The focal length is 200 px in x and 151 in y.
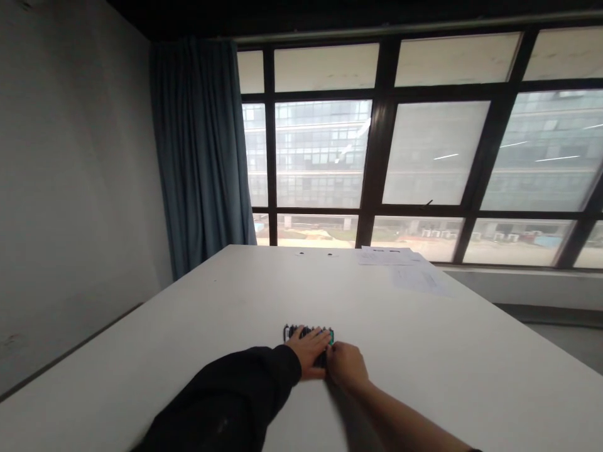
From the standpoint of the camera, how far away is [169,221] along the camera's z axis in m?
1.536

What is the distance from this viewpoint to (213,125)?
1434 millimetres

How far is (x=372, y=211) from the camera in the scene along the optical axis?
167.3cm

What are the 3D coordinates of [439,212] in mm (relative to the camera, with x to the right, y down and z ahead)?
(1152, -153, 1702)

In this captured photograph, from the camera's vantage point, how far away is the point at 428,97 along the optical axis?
1431 mm

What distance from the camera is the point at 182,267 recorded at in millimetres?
1659

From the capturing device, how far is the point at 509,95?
4.480 feet

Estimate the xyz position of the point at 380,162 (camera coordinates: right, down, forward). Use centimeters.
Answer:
(60.4, -65.6, 155.2)

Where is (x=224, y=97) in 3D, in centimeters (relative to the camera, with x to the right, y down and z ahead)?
(-55.3, -121.9, 137.2)

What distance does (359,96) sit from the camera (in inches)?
58.91

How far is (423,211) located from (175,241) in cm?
210.8

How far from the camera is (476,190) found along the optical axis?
1.584m

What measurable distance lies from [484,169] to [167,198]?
2.425 m

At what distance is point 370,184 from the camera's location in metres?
1.595

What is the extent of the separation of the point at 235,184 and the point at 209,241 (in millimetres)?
670
